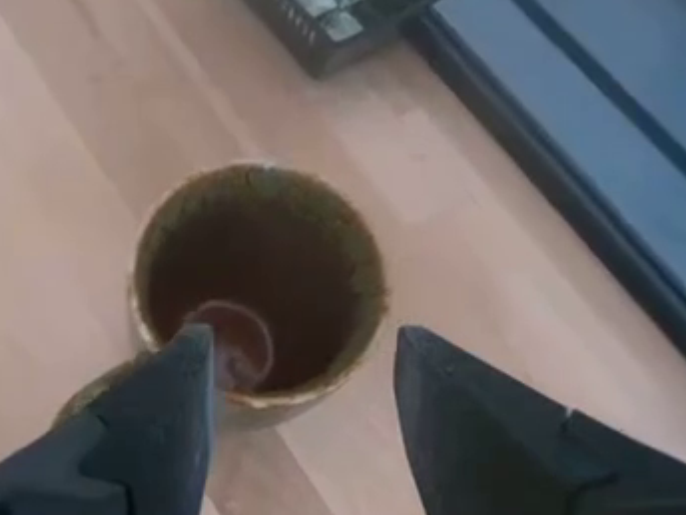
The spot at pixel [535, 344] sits 0.403 metres from the camera.
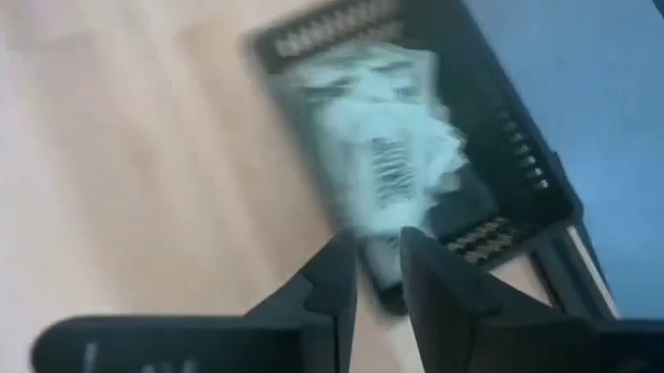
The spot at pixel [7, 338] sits 0.199 metres from the camera.
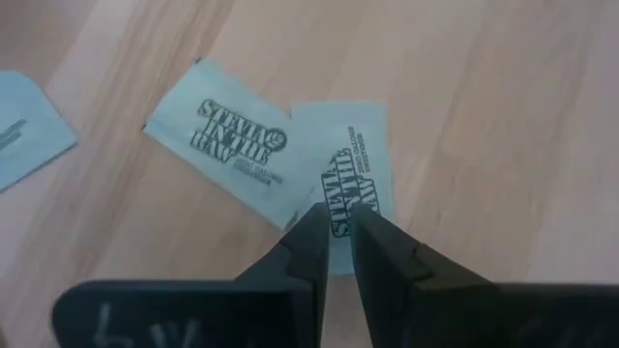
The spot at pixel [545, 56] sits 0.127 metres from the camera.
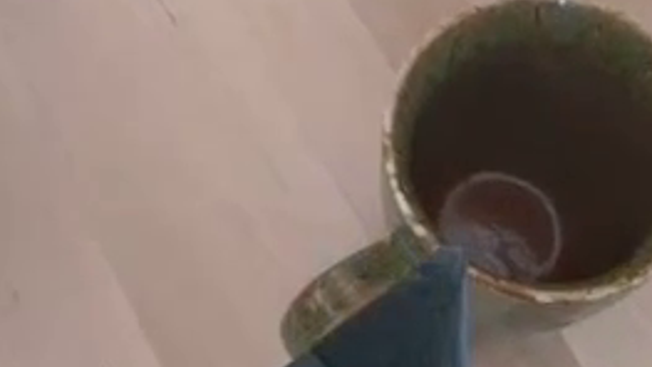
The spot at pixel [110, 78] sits 0.365 metres from the camera.
